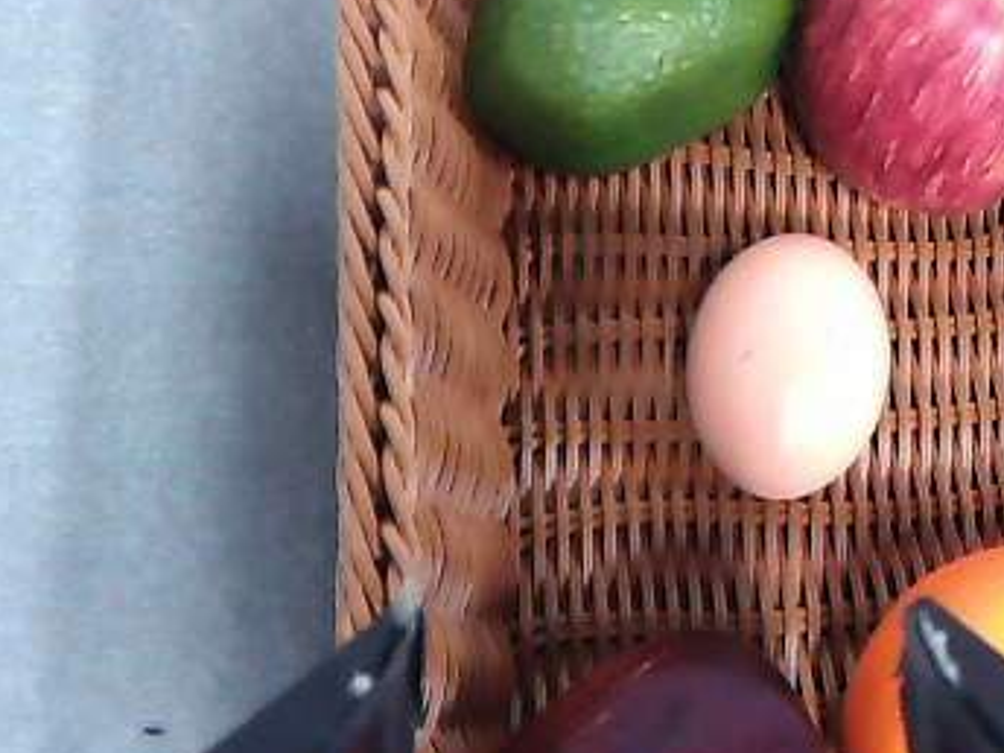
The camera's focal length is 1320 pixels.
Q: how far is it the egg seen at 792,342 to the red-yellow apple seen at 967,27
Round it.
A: About 7 centimeters
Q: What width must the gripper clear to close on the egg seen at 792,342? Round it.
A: About 4 centimeters
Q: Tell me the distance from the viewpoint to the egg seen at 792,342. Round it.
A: About 27 centimeters
